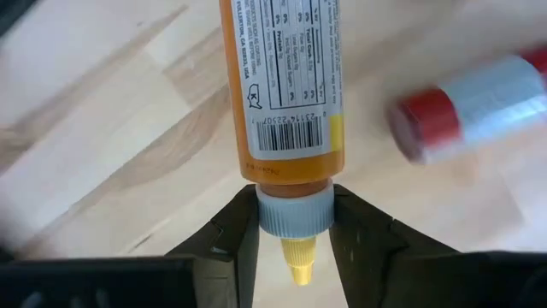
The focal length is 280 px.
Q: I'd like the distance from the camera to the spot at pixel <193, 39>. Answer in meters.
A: Roughly 0.152m
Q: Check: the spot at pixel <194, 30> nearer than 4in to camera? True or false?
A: False
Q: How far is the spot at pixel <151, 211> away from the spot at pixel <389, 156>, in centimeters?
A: Roughly 15.4cm
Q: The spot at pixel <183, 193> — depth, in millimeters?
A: Roughly 178mm
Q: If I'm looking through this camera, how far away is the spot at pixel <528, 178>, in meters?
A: Roughly 0.164m
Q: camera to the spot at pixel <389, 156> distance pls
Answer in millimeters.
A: Roughly 165mm
